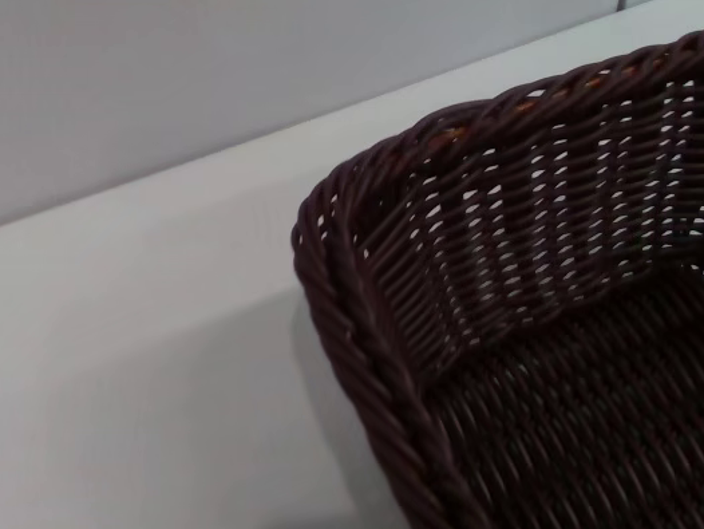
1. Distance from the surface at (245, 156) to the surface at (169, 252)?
Around 77 mm, point to point.
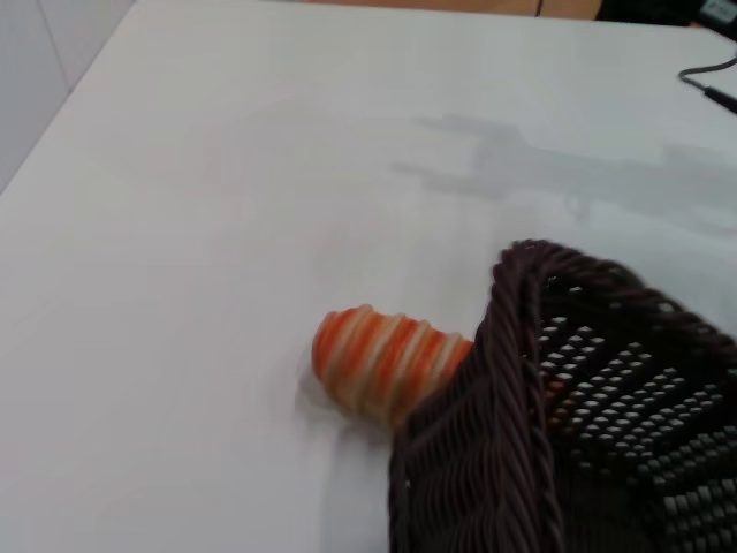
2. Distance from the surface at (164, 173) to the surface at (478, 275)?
Around 282 mm, point to point.
